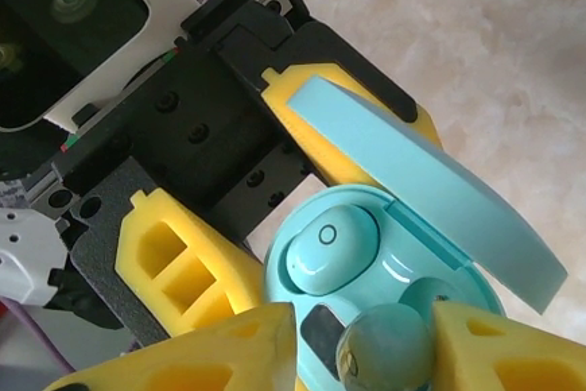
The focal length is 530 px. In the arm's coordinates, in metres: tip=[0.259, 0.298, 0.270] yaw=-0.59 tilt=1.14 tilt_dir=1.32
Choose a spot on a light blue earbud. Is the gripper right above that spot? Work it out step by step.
Light blue earbud: pixel (336, 247)
Going straight down, the gripper lands at: (364, 328)
Gap right in the image ≈ -0.002 m
Gap up in the image ≈ 0.014 m
Image right, in the arm's axes = (cos(yaw), sin(yaw)) = (cos(-0.59), sin(-0.59)) = (0.831, -0.556)
Image up, in the arm's axes = (-sin(yaw), cos(yaw)) = (0.556, 0.831)
Move = gap right · image right + gap up · image up = -0.002 · (0.831, -0.556) + 0.014 · (0.556, 0.831) = (0.006, 0.013) m
New position = tip + move = (0.259, 0.298) + (0.006, 0.013) = (0.265, 0.311) m
Distance to move = √(0.006² + 0.013²) = 0.014 m
Lined up (within 0.02 m)? 0.014 < 0.02, so yes
